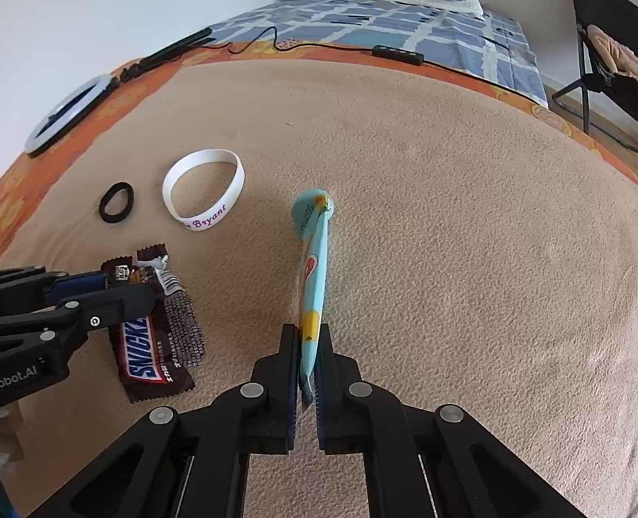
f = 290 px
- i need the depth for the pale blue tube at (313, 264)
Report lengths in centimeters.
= 11
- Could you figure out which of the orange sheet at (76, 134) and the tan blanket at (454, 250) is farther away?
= orange sheet
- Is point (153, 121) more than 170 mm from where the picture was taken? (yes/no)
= Yes.
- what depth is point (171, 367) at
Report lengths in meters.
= 0.12
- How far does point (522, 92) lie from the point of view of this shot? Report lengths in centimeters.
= 30
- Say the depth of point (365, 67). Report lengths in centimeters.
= 25
